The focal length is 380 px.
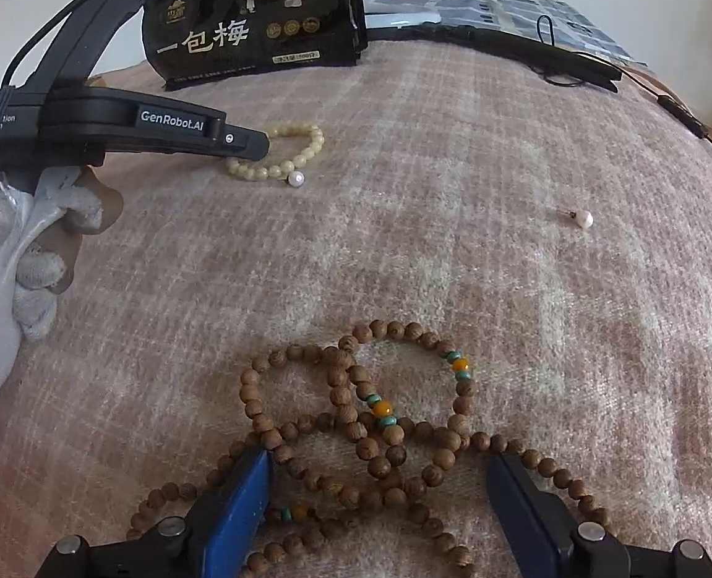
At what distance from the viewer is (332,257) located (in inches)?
6.37

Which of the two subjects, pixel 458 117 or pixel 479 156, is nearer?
pixel 479 156

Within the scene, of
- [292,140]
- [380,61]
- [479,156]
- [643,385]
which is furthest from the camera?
[380,61]

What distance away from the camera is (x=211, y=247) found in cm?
17.6

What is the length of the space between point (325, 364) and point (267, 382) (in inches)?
0.85

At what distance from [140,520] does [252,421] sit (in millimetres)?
56

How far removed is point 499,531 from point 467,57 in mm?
402

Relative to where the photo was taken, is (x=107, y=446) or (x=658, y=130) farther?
(x=658, y=130)

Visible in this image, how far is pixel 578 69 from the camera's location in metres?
0.296

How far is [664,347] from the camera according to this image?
120 mm

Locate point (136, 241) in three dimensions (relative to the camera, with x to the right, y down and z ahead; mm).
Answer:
(-123, -31, 189)

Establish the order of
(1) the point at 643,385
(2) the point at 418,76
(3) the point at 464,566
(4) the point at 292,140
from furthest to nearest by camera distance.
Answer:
(2) the point at 418,76, (4) the point at 292,140, (1) the point at 643,385, (3) the point at 464,566

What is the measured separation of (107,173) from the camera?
0.836 feet

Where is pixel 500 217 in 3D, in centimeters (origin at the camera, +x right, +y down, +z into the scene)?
(6.7, -3.5, 16.9)

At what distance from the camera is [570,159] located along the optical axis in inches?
7.94

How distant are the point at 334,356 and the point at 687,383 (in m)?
0.145

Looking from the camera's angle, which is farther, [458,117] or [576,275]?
[458,117]

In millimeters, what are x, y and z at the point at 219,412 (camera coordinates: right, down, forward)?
(-49, 42, 124)

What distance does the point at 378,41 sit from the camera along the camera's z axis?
376 mm

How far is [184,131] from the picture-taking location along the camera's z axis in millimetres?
143

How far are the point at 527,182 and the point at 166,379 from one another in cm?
19.8

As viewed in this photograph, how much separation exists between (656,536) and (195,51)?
1.636ft

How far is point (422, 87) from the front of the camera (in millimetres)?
273
